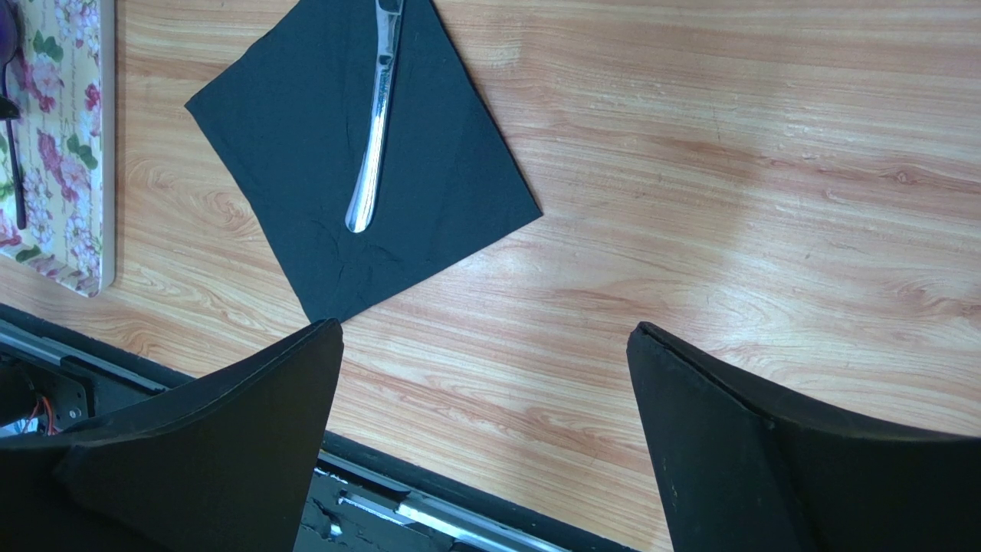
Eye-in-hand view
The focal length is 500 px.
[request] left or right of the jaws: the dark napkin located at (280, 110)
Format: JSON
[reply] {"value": "left"}
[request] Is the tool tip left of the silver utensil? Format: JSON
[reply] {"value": false}
